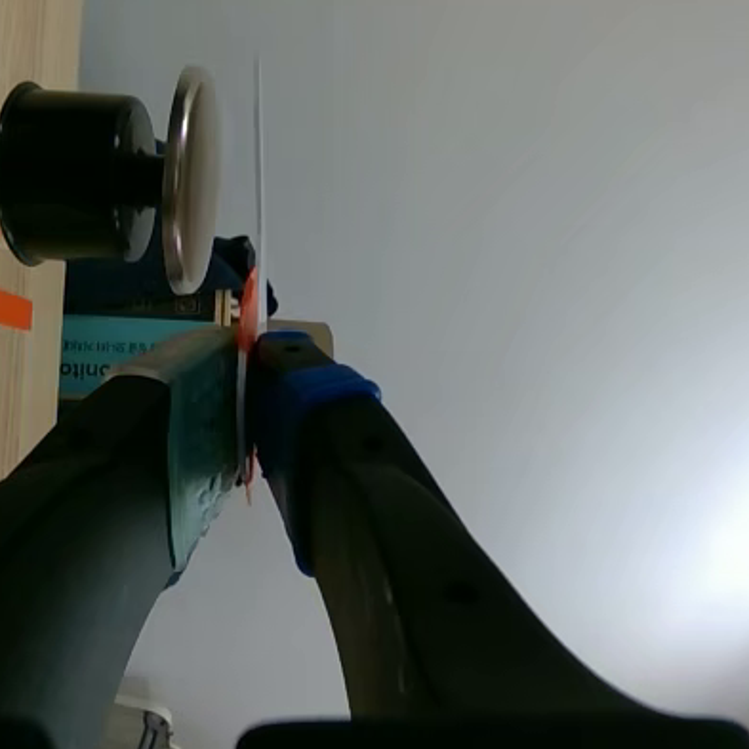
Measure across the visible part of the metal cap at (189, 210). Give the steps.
Actual size ~ 4.6 cm
Edge pixels: (185, 294), (197, 68)
Size in the image = sqrt((197 - 185)**2 + (294 - 68)**2) = 226 px
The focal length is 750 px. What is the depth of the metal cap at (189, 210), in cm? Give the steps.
Depth = focal length * actual size / size in the image = 750 * 4.6 / 226 = 15.3 cm
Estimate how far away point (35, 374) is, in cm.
48.5
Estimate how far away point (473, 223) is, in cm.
107.5
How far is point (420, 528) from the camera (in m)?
0.074
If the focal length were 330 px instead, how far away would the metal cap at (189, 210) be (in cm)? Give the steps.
Depth = focal length * actual size / size in the image = 330 * 4.6 / 226 = 6.7 cm
